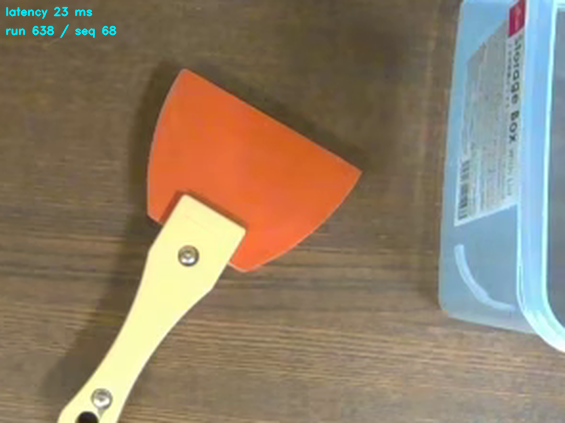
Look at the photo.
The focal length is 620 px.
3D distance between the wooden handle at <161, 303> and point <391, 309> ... 11 centimetres.
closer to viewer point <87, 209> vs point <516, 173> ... Point <516, 173>.
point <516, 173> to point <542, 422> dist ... 14 centimetres.
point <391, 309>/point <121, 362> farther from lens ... Point <391, 309>.
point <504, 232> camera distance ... 24 centimetres.
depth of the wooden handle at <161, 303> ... 28 centimetres.
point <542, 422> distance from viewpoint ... 31 centimetres.
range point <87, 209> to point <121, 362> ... 8 centimetres.
